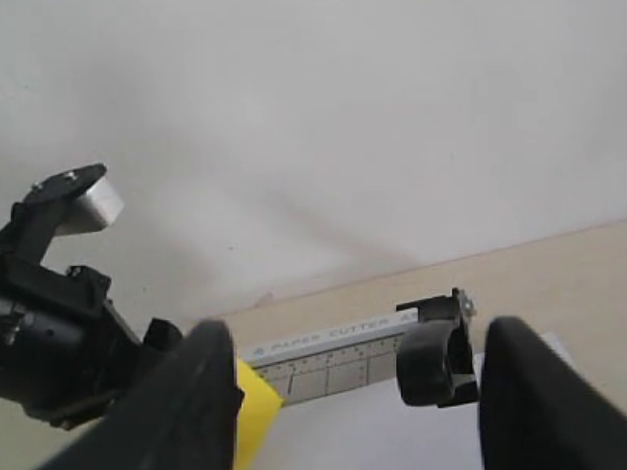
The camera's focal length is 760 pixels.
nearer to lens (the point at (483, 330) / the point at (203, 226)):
the point at (483, 330)
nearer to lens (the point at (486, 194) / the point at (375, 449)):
the point at (375, 449)
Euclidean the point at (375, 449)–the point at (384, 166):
265 mm
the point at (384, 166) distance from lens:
657 mm
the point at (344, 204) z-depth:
681 mm
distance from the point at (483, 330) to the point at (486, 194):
131 mm
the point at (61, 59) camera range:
638 mm
